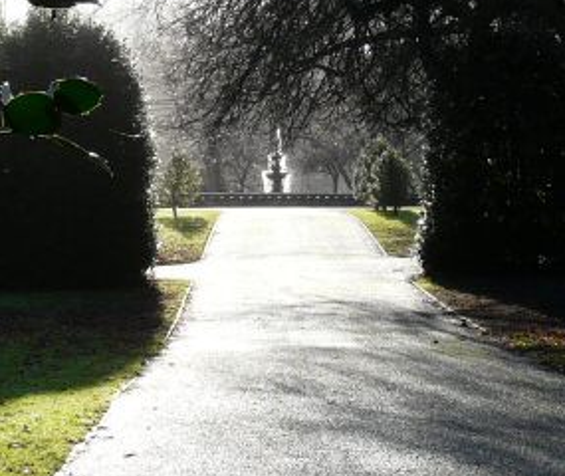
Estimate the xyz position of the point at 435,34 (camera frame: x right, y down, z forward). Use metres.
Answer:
(2.34, -3.12, 17.45)

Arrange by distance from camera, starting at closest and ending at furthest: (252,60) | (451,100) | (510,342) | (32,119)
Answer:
1. (32,119)
2. (510,342)
3. (252,60)
4. (451,100)

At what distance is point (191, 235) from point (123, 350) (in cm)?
2116

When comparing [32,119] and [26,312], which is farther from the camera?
[26,312]

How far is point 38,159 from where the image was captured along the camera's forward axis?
61.7 ft

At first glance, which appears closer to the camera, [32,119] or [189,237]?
[32,119]

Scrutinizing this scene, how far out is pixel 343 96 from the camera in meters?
18.2

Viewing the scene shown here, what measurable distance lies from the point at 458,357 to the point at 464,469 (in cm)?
478

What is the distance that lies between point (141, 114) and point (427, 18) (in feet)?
17.1

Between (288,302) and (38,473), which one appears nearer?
(38,473)

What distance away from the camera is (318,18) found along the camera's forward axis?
15667 millimetres

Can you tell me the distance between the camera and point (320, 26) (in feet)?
51.5

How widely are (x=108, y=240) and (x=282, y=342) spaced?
6.72 meters

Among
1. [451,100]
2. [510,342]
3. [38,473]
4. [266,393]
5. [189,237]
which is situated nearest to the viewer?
[38,473]

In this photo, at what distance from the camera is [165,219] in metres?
41.4

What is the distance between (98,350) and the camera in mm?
13267

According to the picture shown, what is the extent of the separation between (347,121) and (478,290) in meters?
5.11

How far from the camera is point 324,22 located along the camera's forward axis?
51.5ft

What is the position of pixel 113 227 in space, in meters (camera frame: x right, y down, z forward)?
(-2.73, -0.19, 19.29)

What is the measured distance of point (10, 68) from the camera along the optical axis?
18.8 meters

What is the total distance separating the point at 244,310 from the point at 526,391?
23.3ft

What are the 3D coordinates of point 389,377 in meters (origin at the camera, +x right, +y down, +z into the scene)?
(0.99, 1.29, 10.66)

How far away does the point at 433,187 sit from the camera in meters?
20.0
